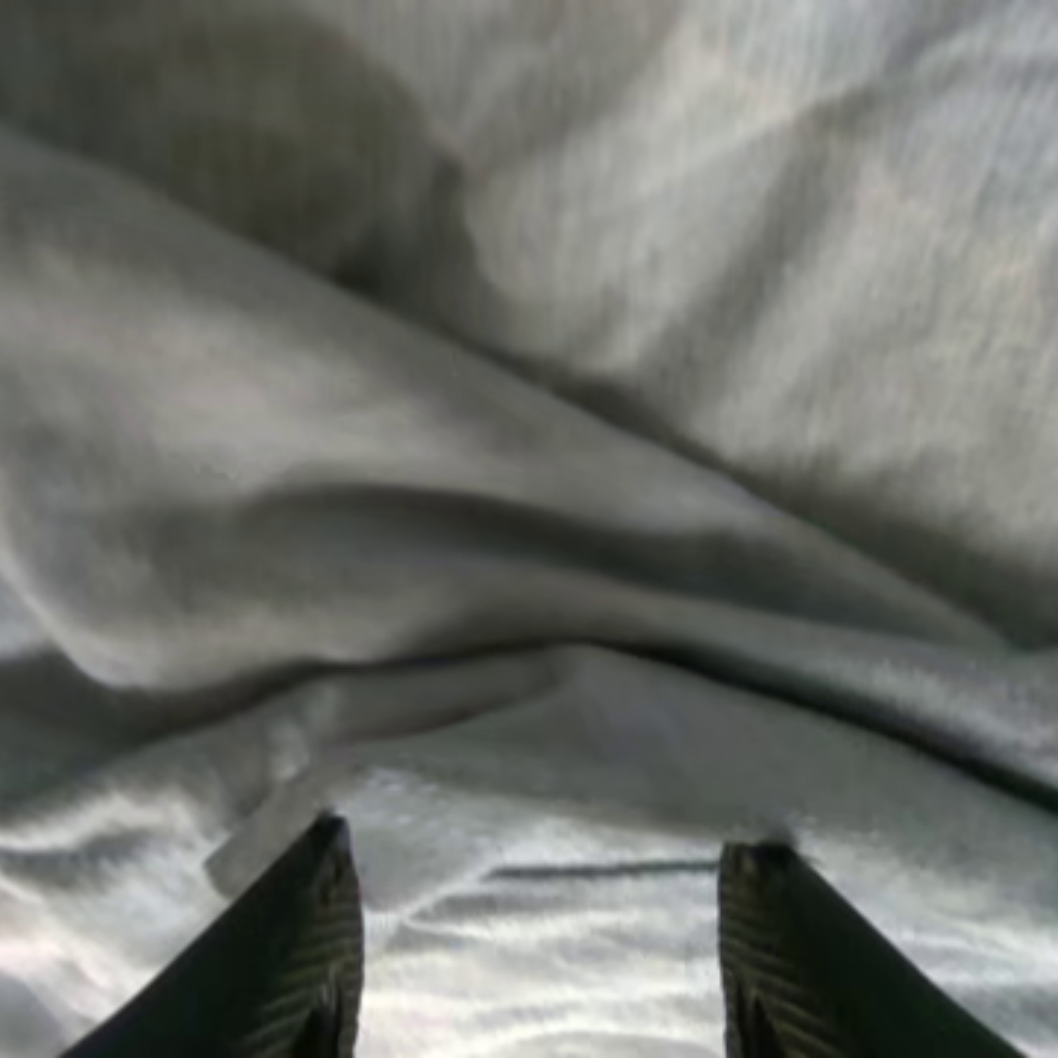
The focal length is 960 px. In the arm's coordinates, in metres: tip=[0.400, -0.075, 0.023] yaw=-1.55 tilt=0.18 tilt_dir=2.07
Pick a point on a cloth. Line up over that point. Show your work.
Cloth: at (586, 436)
Where the gripper would land: (549, 810)
Offset right in the image ~ 0.001 m
Offset up in the image ~ 0.038 m
Image right, in the arm's axes = (cos(yaw), sin(yaw)) = (cos(-1.55), sin(-1.55)) = (0.021, -1.000)
Image up, in the arm's axes = (-sin(yaw), cos(yaw)) = (1.000, 0.021)
Move = offset right * image right + offset up * image up = 0.001 * (0.021, -1.000) + 0.038 * (1.000, 0.021) = (0.038, 0.000) m
Goal = tip + move = (0.400, -0.075) + (0.038, 0.000) = (0.438, -0.075) m
Distance to move = sqrt(0.038**2 + 0.000**2) = 0.038 m
Already lined up (within 0.02 m)? 0.038 >= 0.02, so no
